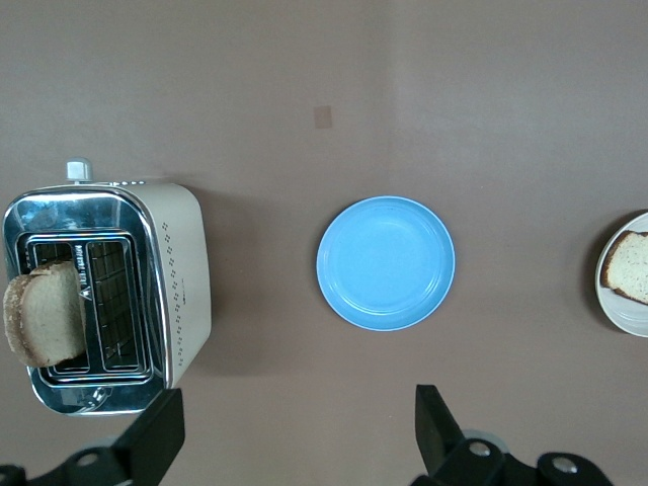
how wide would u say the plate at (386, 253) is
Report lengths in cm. 19.9 cm
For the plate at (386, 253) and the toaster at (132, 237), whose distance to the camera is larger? the plate
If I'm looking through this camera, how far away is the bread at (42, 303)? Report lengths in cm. 37.4 cm
